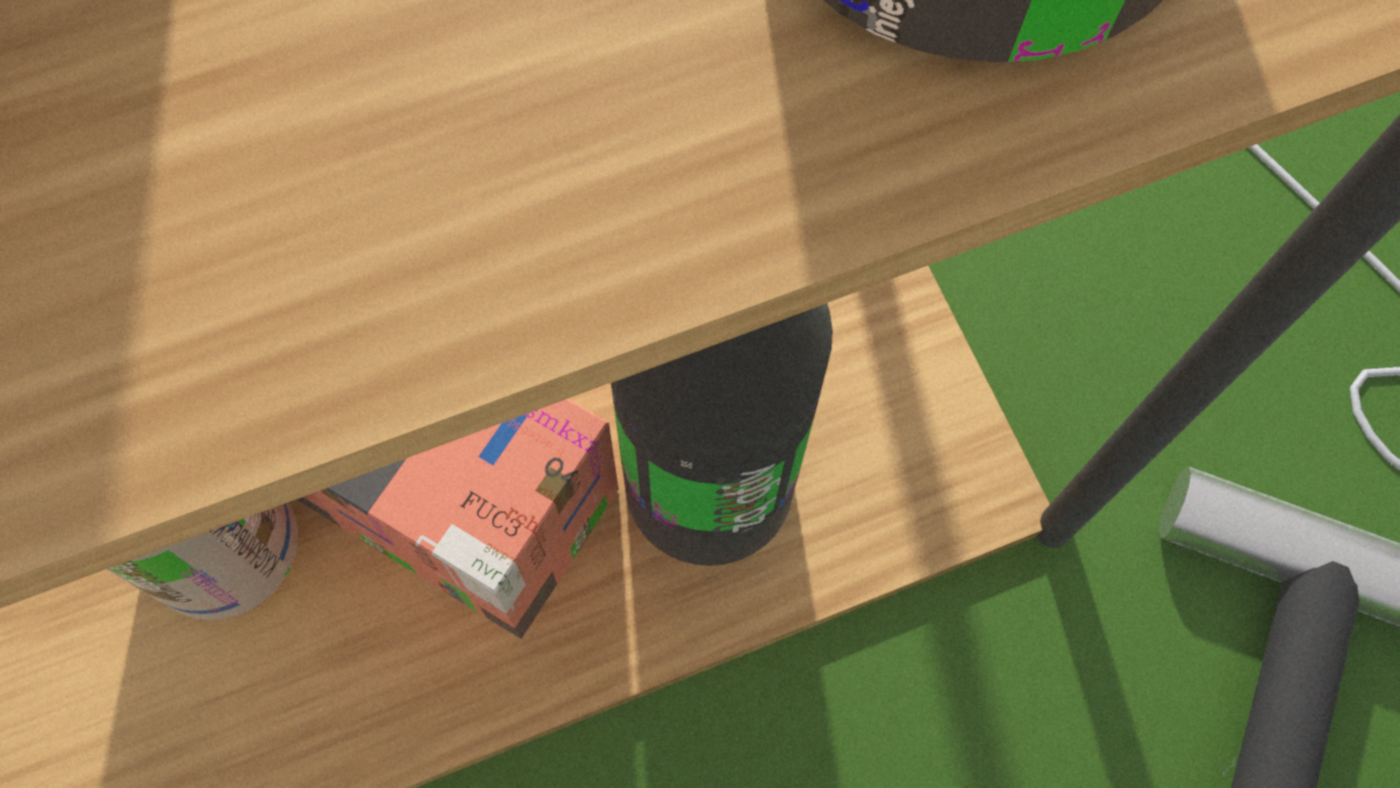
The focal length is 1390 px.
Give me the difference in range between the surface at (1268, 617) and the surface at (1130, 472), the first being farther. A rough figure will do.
8 centimeters

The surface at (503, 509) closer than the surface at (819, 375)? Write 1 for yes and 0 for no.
0

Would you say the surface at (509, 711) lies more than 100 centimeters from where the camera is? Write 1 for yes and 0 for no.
0

